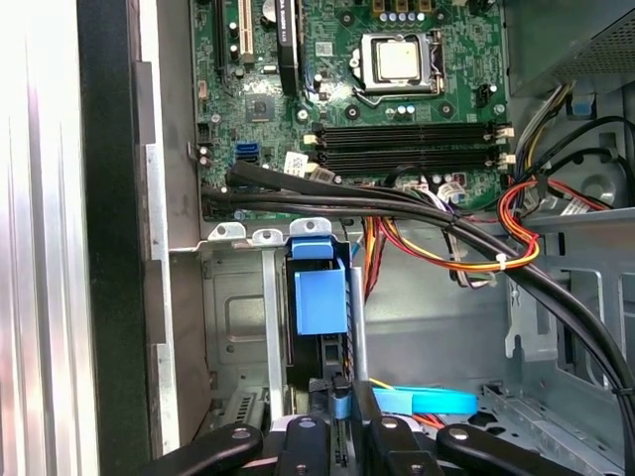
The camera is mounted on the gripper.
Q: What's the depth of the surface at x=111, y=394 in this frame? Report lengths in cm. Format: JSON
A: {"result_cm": 14.0}
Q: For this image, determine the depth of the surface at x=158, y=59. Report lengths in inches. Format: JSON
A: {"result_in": 6.0}
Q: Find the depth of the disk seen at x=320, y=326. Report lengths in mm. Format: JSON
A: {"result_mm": 161}
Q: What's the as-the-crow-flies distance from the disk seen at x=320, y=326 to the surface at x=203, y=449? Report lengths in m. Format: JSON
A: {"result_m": 0.073}
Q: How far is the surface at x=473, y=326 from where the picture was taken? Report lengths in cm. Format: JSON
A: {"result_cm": 32.7}
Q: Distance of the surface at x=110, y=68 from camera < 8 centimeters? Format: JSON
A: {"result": false}
